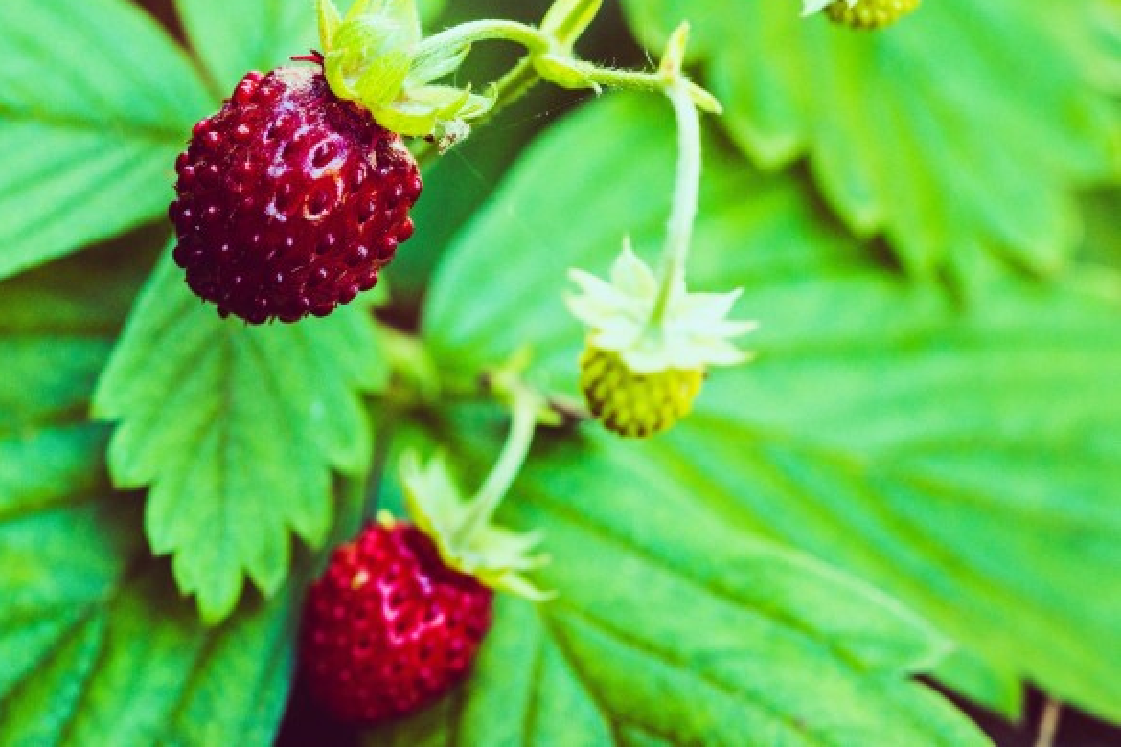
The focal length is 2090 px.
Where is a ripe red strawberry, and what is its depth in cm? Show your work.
Position in the image: (290, 200)
Edges: (217, 307), (353, 104)
Apparent span = sqrt((353 - 217)^2 + (307 - 104)^2) = 244 px
Actual span: about 1.2 cm
Distance = focal length * actual span / apparent span = 2090 * 1.2 / 244 = 10.3 cm
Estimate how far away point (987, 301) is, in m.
0.152
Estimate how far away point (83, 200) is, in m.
0.128
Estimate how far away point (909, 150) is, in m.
0.153
